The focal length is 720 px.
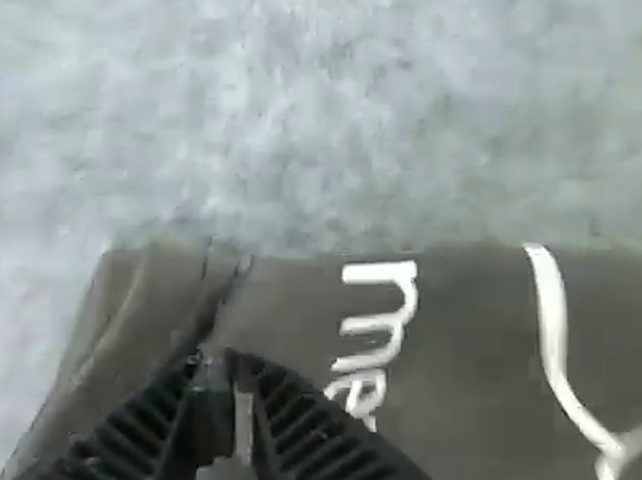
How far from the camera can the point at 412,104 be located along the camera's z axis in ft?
0.428

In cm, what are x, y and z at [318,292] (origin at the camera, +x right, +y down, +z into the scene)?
(0.0, 0.9, 12.6)

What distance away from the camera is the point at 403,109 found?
0.130m

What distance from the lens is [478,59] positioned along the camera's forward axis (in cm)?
12.9

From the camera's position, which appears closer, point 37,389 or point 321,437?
point 321,437

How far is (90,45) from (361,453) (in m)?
0.081

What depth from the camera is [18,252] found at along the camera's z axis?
13.0 cm

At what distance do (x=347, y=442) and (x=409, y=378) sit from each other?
0.034 metres

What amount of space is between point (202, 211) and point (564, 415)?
0.077m

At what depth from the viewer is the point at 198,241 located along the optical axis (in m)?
0.133

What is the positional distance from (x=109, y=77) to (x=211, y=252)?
36mm

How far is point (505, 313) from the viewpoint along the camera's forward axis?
130 mm

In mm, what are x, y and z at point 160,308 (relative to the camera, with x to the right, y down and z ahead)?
(-28, 12, 123)

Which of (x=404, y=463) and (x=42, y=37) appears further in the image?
(x=42, y=37)

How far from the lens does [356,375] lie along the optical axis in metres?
0.131

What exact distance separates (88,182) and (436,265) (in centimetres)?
6.3

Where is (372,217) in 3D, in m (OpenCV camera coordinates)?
(0.009, -0.004, 0.135)

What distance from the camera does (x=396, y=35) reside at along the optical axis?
0.418ft

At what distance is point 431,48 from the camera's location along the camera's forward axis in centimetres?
12.8

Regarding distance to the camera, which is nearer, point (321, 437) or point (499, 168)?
point (321, 437)
